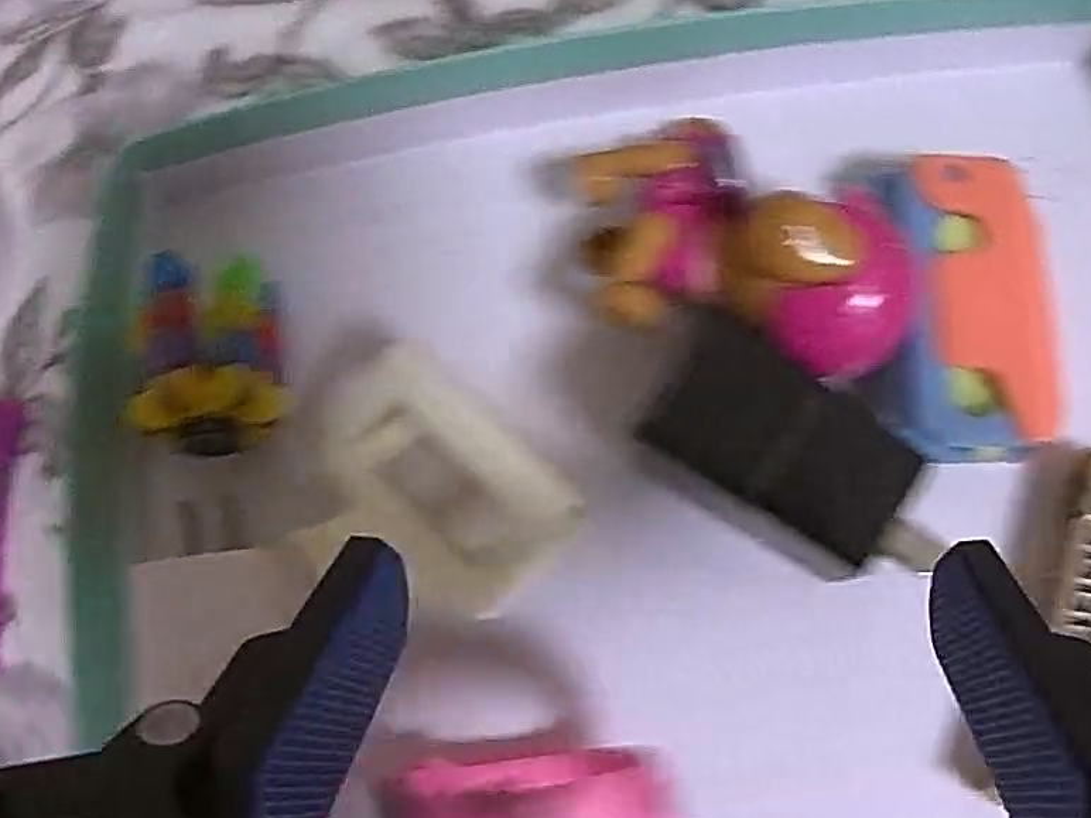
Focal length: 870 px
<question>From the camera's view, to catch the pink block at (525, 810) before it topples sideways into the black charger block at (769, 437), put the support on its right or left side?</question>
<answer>right</answer>
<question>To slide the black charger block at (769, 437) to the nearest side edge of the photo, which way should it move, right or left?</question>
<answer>right</answer>
